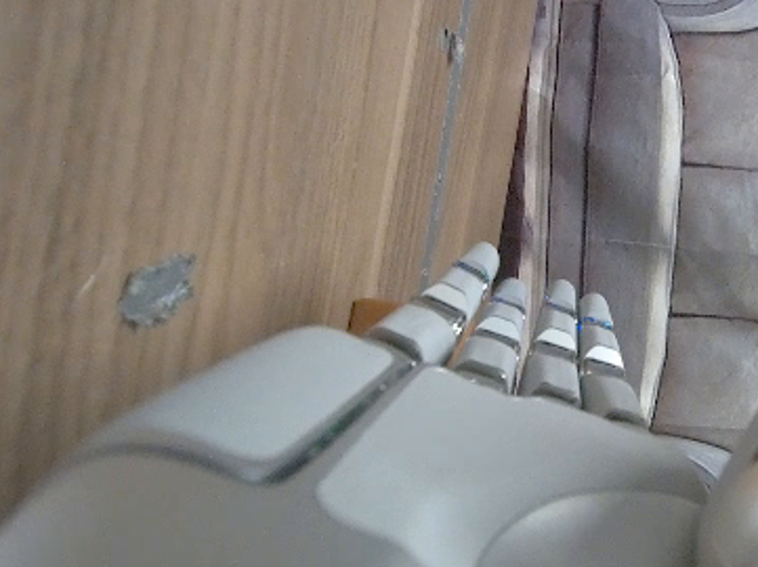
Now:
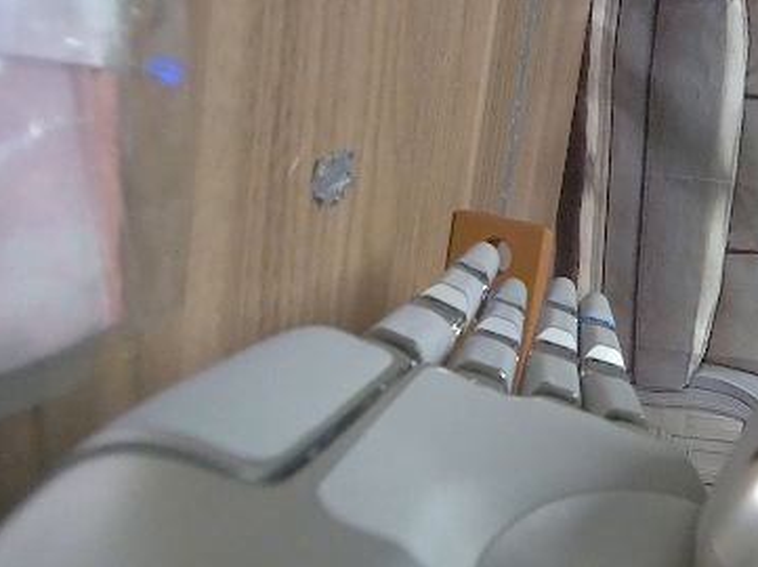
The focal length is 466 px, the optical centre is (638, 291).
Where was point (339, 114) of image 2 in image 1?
[170, 212]
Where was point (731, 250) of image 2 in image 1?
[675, 314]
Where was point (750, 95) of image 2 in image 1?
[687, 163]
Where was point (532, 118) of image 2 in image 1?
[457, 188]
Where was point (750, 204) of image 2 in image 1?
[691, 268]
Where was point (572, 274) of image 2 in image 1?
hidden
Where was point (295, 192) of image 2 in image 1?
[89, 316]
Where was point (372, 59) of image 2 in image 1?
[227, 145]
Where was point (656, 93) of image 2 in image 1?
[594, 159]
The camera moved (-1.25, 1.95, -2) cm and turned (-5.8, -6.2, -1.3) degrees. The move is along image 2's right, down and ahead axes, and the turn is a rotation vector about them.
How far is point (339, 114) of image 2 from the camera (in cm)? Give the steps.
Same point in image 1: (170, 212)
Lens distortion: small, but non-square pixels can throw off triangulation
Estimated depth ≈ 16.2 cm
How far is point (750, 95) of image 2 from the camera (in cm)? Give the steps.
Same point in image 1: (687, 163)
Lens distortion: small, but non-square pixels can throw off triangulation
Estimated depth ≈ 59.2 cm
